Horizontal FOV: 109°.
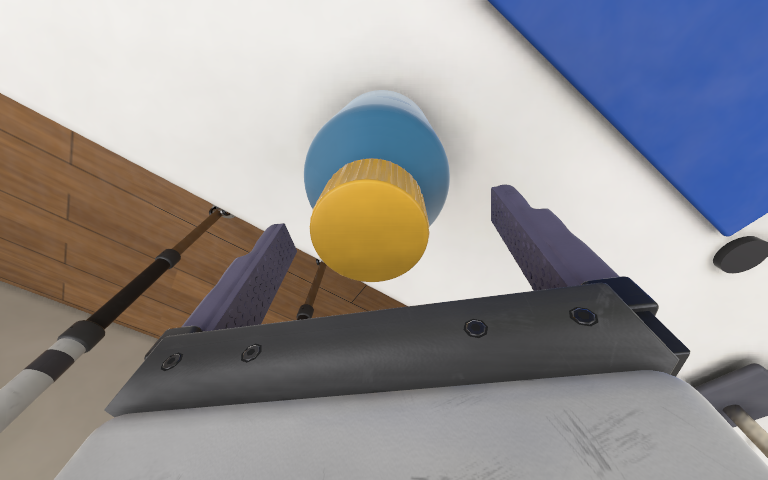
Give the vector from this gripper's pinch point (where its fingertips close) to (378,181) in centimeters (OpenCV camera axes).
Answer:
(-0.3, -1.0, -5.8)

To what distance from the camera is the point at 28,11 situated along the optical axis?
0.634ft

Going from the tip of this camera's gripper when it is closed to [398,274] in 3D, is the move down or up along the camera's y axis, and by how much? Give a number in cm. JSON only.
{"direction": "down", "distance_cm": 2.4}

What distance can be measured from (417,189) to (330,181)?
3.5cm

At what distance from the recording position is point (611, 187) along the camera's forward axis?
248mm

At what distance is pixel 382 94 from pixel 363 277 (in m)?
0.123

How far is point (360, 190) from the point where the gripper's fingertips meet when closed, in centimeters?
5.7

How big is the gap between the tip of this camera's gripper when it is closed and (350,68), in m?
0.130

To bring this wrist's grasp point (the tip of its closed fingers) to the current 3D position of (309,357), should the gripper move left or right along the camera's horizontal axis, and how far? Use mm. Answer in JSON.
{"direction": "left", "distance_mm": 17}

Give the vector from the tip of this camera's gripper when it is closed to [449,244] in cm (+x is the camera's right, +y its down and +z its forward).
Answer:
(6.6, 1.5, 13.2)

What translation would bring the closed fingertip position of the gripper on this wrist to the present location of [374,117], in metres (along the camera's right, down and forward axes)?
(-0.006, -0.045, -0.026)

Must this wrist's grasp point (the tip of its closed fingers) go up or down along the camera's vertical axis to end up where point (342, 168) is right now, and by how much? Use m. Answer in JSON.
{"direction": "up", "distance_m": 0.020}

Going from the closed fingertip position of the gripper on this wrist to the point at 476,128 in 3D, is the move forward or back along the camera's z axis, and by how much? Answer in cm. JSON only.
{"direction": "forward", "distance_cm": 7.3}

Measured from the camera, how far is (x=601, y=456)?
0.120 ft

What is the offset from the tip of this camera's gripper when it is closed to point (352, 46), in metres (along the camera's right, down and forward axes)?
(-0.024, -0.128, 0.046)

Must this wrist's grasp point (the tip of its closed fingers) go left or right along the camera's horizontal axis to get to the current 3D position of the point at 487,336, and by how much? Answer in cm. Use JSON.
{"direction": "right", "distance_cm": 1.9}

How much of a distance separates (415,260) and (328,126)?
0.251 feet

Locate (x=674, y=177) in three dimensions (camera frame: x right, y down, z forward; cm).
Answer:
(24.0, -5.2, 23.0)

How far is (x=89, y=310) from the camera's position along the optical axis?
144.2 cm

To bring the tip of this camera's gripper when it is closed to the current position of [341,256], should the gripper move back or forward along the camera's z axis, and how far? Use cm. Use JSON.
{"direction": "back", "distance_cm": 4.1}
